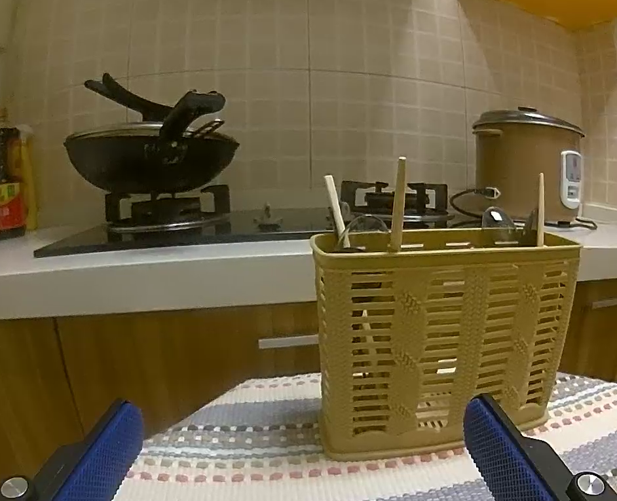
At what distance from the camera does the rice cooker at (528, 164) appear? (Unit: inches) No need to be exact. 29
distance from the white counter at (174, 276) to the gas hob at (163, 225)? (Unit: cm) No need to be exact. 23
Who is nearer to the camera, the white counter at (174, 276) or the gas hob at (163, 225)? white counter
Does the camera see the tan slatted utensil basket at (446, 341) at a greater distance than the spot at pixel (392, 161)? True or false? False
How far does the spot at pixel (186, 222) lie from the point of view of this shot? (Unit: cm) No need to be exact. 60
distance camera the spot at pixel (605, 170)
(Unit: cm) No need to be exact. 104
